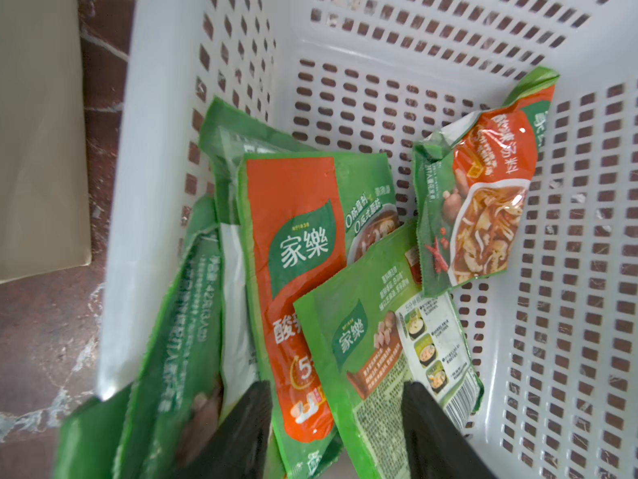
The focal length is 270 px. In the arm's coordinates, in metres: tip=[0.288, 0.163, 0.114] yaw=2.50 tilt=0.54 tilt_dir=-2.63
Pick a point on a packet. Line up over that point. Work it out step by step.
Packet: pixel (476, 161)
Where the gripper would land: (320, 358)
Gap right in the image ≈ 0.117 m
Gap up in the image ≈ 0.106 m
Image right, in the arm's axes = (cos(yaw), sin(yaw)) = (cos(2.50), sin(2.50)) = (-0.801, 0.598)
Image up, in the arm's axes = (-sin(yaw), cos(yaw)) = (-0.598, -0.801)
Move = gap right × image right + gap up × image up = 0.117 × (-0.801, 0.598) + 0.106 × (-0.598, -0.801) = (-0.157, -0.015) m
Goal = tip + move = (0.288, 0.163) + (-0.157, -0.015) = (0.131, 0.148) m
Length of the move = √((-0.157)² + (-0.015)²) = 0.158 m
Already lined up (within 0.02 m)? 0.158 ≥ 0.02, so no
